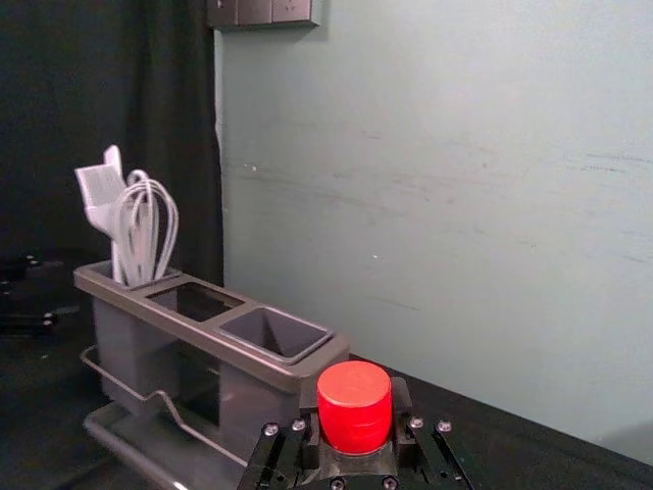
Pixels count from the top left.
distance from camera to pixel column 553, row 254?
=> approximately 0.67 metres
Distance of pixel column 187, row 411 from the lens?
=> approximately 0.39 metres
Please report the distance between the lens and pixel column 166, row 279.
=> approximately 0.33 metres
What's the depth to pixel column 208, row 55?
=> approximately 0.88 metres
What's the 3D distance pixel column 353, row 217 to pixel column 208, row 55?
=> approximately 0.48 metres
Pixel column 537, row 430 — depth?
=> approximately 0.43 metres
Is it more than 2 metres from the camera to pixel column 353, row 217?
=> no
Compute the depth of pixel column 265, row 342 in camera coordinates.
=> approximately 0.30 metres
